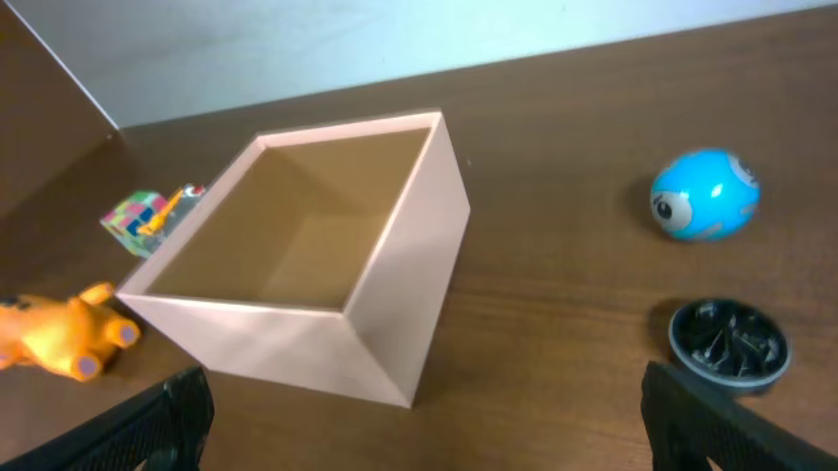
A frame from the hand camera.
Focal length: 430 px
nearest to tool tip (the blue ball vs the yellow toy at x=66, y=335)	blue ball
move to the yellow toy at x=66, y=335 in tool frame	left by 297 mm; down by 155 mm; forward by 214 mm
